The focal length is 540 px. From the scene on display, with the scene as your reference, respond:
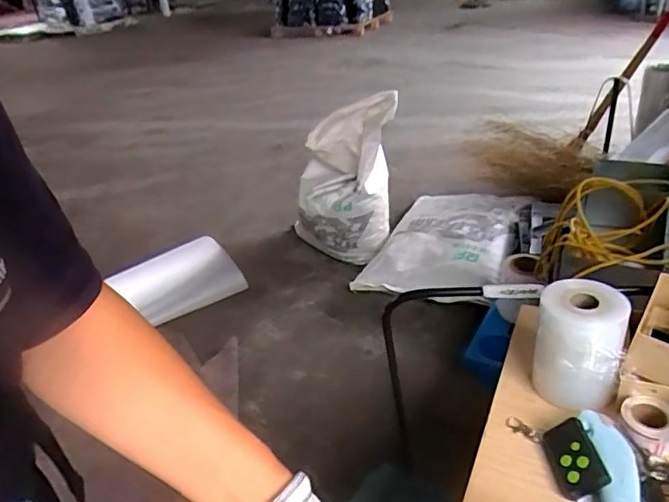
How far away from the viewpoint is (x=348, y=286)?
1.895 metres

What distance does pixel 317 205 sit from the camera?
1883 millimetres

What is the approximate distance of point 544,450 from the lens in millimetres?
472

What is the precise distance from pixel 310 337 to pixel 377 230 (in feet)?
1.461

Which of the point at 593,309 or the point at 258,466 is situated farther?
the point at 593,309

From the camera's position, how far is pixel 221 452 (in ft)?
1.033

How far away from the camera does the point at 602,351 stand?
45.2cm

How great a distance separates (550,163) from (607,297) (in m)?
1.482

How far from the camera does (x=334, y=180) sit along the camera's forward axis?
6.208ft

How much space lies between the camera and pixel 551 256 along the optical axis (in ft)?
3.997

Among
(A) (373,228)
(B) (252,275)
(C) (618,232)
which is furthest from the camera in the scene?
(B) (252,275)

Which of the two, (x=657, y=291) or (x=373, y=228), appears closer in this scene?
(x=657, y=291)

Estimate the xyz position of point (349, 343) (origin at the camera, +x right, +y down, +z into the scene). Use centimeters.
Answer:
(4.6, 29.1, 170.2)

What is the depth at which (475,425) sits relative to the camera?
4.486 feet

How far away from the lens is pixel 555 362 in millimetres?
491

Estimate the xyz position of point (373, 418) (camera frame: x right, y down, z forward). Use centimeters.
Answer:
(10.0, 43.3, 140.6)

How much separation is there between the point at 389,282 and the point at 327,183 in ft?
1.346

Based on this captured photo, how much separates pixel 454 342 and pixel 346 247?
556 millimetres

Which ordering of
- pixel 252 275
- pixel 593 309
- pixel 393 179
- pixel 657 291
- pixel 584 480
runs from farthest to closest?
pixel 393 179 → pixel 252 275 → pixel 657 291 → pixel 593 309 → pixel 584 480

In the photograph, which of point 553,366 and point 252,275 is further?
point 252,275

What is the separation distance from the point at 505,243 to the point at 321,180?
0.670 metres

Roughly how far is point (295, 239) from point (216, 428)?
196.7cm

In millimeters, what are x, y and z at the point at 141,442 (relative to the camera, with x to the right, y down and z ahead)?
(-113, 112, 318)
